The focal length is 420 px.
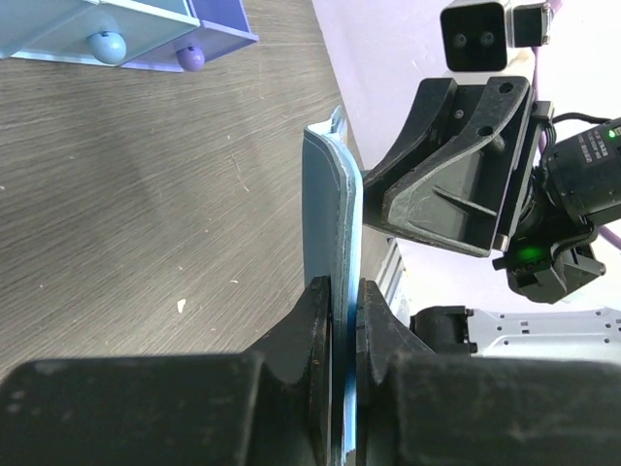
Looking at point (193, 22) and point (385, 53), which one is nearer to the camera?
point (193, 22)

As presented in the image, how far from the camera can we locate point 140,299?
0.926 ft

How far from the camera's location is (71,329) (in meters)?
0.24

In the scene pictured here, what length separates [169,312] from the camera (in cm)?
30.2

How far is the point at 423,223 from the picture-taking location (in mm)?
193

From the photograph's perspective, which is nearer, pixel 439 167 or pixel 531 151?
pixel 439 167

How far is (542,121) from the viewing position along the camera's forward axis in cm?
22.6

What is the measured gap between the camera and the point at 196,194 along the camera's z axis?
349 mm

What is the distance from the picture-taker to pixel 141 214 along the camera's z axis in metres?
0.30

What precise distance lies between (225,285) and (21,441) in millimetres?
332

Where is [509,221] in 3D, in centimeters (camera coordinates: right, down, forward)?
(11.1, -0.6, 22.4)

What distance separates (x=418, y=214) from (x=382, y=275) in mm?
552

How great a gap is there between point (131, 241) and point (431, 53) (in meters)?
0.58

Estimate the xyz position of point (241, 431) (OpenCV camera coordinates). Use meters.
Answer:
(-0.006, 0.017, 0.035)

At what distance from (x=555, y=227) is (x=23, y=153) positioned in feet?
1.14

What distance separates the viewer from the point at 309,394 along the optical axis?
0.225ft

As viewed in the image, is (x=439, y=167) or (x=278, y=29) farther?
(x=278, y=29)

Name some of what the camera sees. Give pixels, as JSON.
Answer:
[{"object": "card holder", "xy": [332, 223]}]
